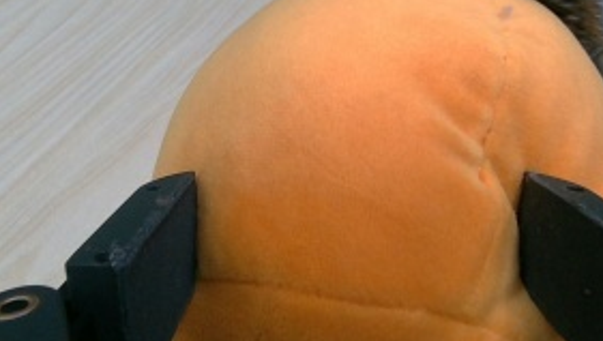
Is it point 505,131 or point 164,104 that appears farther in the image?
point 164,104

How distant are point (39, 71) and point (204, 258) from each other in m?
0.20

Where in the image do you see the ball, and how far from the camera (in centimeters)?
[376,129], 8.3 centimeters

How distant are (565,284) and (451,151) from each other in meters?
0.03

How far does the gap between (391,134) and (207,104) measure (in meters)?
0.04

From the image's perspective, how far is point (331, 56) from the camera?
3.46 inches

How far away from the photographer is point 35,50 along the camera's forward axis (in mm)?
254

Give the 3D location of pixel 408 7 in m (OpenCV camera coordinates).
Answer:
(0.021, -0.032, 0.091)

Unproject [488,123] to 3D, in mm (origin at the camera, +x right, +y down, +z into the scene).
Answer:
(35, -9, 85)

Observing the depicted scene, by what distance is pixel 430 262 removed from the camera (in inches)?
3.20

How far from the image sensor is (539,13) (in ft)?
0.32

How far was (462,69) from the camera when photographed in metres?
0.09

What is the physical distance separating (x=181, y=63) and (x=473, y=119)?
0.619 ft

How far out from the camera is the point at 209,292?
0.298 ft

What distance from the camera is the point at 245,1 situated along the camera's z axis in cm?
27.5

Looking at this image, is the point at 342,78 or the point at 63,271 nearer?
the point at 342,78

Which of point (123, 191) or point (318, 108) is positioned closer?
point (318, 108)

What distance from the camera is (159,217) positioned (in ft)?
0.25
